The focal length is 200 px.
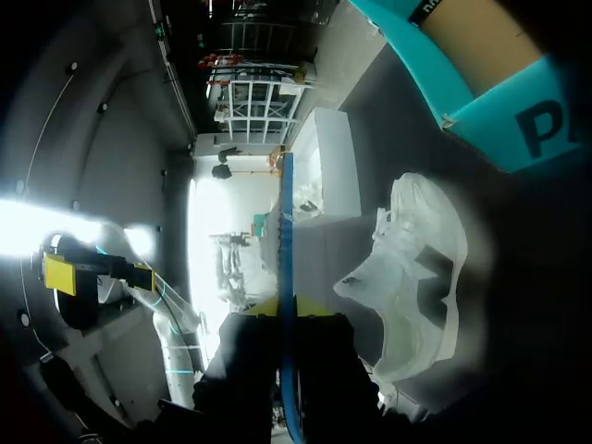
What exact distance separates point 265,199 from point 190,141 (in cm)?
272.5

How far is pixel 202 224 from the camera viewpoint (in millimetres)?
4481

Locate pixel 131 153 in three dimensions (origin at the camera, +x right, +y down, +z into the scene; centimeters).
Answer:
(-271.6, -122.7, 237.6)

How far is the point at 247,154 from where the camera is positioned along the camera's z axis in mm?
4903

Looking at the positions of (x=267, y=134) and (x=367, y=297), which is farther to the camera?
(x=267, y=134)

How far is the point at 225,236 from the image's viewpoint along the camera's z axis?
5.679ft

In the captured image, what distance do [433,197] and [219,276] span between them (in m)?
1.643

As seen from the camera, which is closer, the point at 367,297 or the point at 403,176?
the point at 367,297

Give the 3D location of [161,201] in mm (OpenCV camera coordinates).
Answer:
(-3046, -551, 3907)

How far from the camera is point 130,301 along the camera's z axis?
7.337 feet

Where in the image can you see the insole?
(288, 278)

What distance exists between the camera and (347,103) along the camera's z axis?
1.477 ft

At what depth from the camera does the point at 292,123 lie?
4249mm

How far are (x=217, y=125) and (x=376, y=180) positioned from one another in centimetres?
567.4

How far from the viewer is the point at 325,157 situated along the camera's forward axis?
16.60 inches

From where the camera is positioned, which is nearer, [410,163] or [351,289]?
[351,289]

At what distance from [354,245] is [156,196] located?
14.864ft

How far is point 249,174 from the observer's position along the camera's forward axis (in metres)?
4.941
